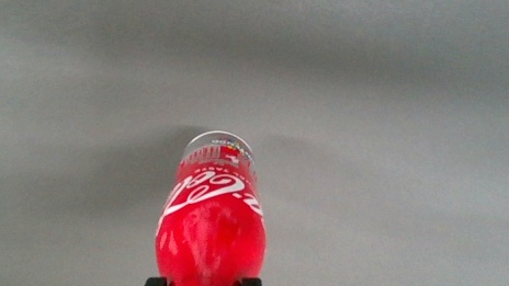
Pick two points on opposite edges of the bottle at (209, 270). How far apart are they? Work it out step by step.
Real span ≈ 3.9 cm
Opposite edges: (159, 270), (259, 271)
Span in the image = √((259 − 159)² + (271 − 270)²) = 100 px
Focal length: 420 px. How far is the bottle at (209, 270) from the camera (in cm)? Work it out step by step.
Distance = focal length × real span ÷ span in the image = 420 × 3.9 ÷ 100 = 16.4 cm
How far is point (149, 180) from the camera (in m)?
0.371
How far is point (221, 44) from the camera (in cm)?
34.3
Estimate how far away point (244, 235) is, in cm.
16.8
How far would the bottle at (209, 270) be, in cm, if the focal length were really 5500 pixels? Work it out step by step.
Distance = focal length × real span ÷ span in the image = 5500 × 3.9 ÷ 100 = 214.5 cm
